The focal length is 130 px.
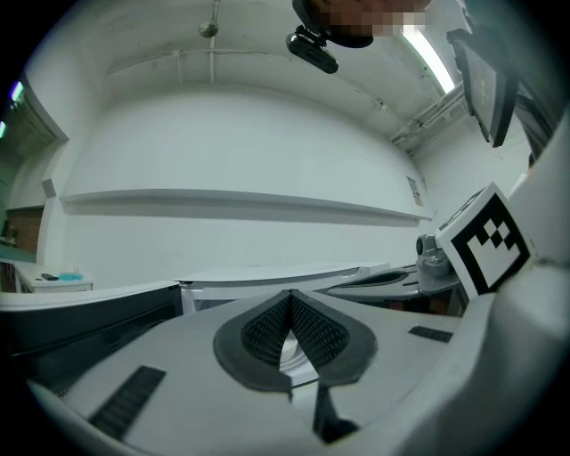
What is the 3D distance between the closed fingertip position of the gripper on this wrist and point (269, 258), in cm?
81.5

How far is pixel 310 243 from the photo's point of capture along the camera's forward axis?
1.016m

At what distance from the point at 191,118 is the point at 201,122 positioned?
126 mm

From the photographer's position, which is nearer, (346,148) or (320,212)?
(320,212)

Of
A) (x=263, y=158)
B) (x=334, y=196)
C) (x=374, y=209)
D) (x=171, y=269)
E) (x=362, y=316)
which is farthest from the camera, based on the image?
(x=374, y=209)

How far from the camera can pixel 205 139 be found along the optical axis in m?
0.821

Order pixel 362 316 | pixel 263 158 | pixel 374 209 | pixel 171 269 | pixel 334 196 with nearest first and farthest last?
pixel 362 316, pixel 171 269, pixel 263 158, pixel 334 196, pixel 374 209

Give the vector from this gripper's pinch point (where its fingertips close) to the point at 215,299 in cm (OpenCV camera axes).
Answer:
(-12.0, 5.6, 6.8)

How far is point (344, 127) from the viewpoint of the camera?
1384 mm

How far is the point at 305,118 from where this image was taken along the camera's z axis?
119.4cm

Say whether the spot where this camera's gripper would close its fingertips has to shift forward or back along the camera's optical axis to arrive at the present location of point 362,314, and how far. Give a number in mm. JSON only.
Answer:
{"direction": "back", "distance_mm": 51}

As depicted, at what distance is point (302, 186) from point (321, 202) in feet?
0.685

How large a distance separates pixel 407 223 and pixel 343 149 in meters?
1.385

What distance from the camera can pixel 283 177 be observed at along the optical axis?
93.8cm

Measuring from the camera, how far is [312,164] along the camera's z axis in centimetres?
105.4

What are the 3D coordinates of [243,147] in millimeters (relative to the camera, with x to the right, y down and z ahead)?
(-335, -610, 900)

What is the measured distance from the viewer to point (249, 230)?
902 mm

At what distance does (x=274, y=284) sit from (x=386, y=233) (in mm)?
1611

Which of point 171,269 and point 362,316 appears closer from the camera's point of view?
point 362,316

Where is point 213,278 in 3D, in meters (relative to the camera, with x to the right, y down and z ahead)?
(-0.116, 0.078, 0.187)

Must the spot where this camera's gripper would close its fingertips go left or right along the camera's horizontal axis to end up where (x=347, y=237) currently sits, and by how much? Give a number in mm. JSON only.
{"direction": "right", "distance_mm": 524}

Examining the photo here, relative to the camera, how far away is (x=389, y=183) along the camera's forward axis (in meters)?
1.405

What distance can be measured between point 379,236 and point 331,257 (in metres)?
0.691

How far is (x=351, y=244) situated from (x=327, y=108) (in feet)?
5.811

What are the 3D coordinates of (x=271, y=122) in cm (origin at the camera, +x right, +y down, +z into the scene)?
(-15.4, -96.7, 104.2)

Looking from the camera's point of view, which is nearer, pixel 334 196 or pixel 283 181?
pixel 283 181

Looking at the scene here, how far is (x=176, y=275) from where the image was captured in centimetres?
68.9
